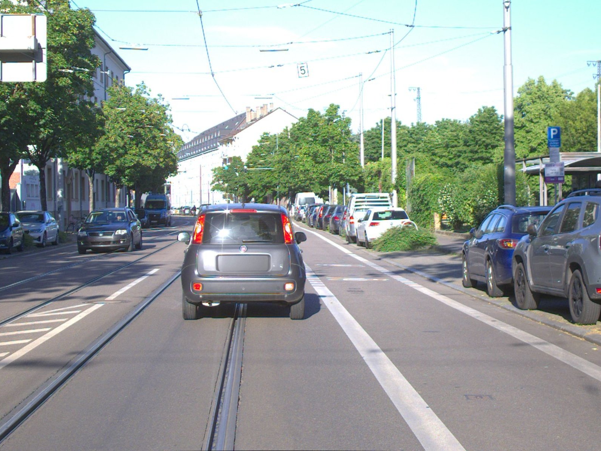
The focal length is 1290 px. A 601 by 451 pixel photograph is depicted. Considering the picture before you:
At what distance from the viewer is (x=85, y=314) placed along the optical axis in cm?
1789

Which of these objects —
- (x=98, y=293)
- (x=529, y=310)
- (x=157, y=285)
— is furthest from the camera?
(x=157, y=285)

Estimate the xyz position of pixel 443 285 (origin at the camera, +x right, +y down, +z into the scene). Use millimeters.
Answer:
(2753, 1158, 24923)

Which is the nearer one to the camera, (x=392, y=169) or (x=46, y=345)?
(x=46, y=345)

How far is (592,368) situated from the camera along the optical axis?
1208cm

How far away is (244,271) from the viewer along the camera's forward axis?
1612 cm

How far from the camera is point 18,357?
41.8ft

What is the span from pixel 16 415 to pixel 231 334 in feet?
19.0

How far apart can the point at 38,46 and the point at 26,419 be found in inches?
1175

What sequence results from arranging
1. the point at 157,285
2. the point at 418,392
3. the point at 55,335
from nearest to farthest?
the point at 418,392 < the point at 55,335 < the point at 157,285

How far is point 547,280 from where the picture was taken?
17.7 meters

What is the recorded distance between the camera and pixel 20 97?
51.4 metres

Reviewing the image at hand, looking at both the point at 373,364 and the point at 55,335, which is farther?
the point at 55,335

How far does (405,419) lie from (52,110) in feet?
137

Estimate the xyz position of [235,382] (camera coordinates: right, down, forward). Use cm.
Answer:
(-57, 137, 1126)

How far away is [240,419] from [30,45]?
1193 inches

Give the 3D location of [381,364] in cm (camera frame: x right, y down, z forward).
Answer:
(78, 132, 1233)

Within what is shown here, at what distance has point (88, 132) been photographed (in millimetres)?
59556

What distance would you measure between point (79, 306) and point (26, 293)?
3.30 metres

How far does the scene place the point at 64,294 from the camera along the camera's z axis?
21.8m

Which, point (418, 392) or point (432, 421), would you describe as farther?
point (418, 392)

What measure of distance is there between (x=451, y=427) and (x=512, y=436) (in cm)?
56

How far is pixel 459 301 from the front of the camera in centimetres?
2065
